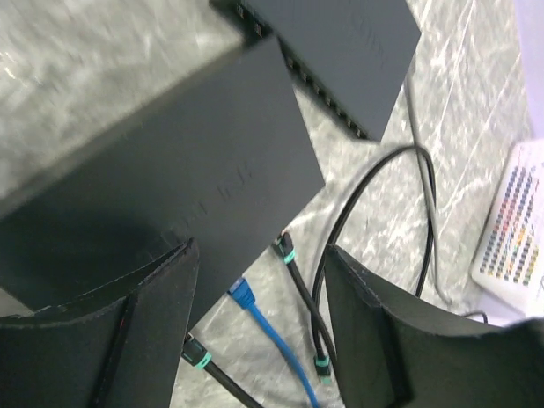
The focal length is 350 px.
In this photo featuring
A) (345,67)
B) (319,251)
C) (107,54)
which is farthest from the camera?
(319,251)

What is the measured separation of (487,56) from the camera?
45.9 centimetres

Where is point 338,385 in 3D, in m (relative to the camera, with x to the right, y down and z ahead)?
(0.068, 0.186, 0.347)

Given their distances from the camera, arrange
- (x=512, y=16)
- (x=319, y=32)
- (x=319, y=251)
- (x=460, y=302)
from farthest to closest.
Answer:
(x=460, y=302)
(x=512, y=16)
(x=319, y=251)
(x=319, y=32)

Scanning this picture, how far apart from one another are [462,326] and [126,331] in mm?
72

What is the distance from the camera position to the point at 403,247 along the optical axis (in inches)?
15.73

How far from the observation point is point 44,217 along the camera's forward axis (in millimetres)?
122

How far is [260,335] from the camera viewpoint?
0.839ft

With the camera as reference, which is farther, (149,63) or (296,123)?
(296,123)

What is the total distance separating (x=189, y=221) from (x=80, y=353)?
10.4 centimetres

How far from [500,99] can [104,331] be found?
2.108 feet

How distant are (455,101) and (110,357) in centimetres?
46.0

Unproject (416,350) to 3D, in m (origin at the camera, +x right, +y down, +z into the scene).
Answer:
(0.023, 0.023, 0.054)

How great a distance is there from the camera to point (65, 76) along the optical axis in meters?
0.139

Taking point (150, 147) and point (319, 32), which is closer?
point (150, 147)

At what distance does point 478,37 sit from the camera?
16.74 inches

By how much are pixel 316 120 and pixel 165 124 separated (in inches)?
5.18

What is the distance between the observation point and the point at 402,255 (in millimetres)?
405

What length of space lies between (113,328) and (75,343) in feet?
0.046

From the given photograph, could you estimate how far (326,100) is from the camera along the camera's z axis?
0.226 m

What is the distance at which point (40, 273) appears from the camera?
125mm

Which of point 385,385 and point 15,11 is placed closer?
point 385,385

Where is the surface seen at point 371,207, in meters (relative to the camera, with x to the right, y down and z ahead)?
(0.096, 0.003, 0.330)
